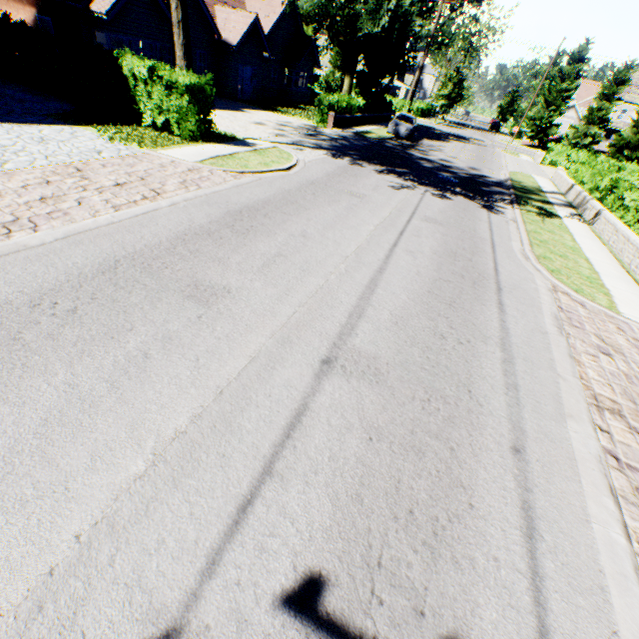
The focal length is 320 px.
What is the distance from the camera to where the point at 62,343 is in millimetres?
3979

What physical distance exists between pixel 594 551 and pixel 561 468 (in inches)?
35.7

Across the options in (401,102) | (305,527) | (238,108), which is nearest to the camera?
(305,527)

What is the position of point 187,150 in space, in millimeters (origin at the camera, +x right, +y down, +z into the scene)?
(-4710, -6025, 11375)

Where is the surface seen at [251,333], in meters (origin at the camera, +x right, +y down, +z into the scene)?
(-1.03, 0.22, 4.80)

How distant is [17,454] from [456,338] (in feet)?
19.6

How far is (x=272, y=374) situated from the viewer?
168 inches

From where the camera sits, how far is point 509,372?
5250mm

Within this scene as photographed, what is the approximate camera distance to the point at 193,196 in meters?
8.39

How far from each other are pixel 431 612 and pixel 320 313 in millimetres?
3962

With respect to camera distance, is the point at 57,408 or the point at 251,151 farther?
the point at 251,151

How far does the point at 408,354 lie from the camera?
5.12m

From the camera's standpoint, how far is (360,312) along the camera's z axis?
19.0ft

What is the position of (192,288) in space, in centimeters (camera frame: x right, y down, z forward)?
(-214, -53, 538)

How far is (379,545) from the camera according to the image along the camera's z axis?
2928 mm

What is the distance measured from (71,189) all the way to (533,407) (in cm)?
1007

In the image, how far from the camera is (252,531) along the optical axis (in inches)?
111

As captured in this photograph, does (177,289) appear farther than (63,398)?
Yes

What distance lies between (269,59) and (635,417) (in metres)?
35.9

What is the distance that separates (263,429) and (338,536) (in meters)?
1.30

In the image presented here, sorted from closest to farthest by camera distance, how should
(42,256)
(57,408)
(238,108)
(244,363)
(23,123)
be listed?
(57,408) → (244,363) → (42,256) → (23,123) → (238,108)

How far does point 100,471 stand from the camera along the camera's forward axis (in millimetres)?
2961

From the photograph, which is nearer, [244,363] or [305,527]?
[305,527]
